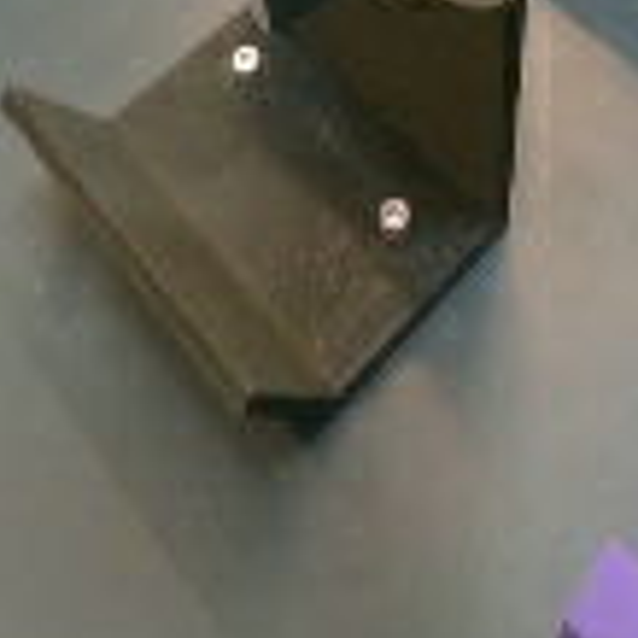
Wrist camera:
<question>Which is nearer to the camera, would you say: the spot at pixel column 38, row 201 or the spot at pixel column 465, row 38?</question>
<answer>spot at pixel column 465, row 38</answer>
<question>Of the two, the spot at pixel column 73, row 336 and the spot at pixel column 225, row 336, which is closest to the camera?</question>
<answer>spot at pixel column 225, row 336</answer>
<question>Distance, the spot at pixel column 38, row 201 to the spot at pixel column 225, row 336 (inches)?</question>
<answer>4.1</answer>
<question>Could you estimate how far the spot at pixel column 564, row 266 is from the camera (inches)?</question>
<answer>11.4</answer>
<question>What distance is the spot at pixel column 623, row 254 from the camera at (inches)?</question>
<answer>11.4</answer>
